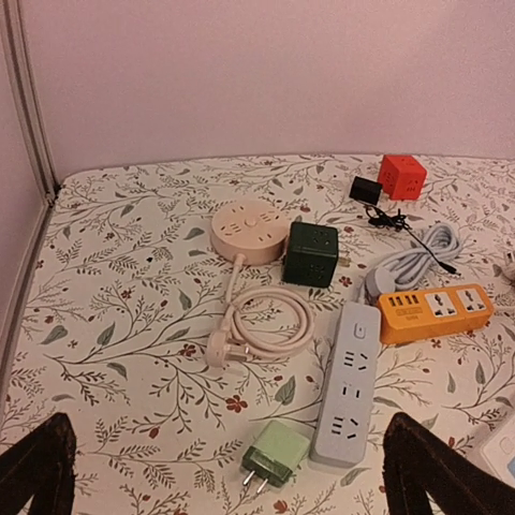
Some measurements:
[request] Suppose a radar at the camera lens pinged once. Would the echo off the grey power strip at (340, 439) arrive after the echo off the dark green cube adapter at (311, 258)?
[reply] no
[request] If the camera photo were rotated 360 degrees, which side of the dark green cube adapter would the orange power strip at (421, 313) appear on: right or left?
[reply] right
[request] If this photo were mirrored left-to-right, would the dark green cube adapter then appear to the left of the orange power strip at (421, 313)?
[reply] no
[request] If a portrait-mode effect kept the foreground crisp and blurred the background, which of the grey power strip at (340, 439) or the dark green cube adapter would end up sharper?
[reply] the grey power strip
